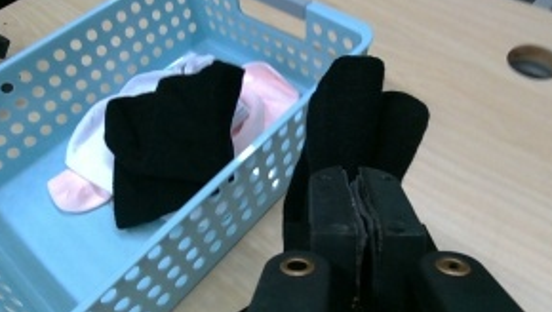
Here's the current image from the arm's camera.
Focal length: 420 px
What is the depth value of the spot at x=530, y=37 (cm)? It's 38.8 cm away.
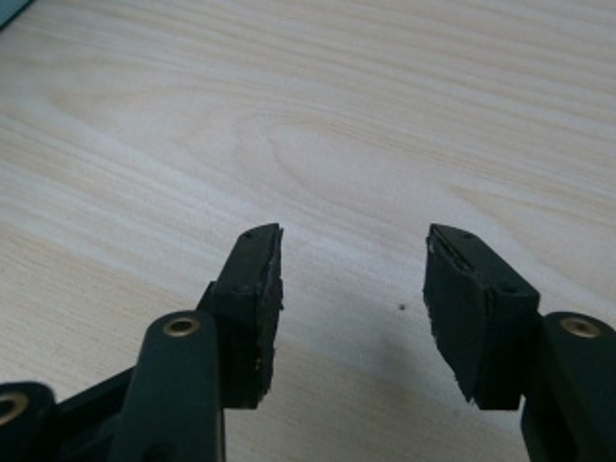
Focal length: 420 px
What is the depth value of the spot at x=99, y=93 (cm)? It's 16.7 cm away.
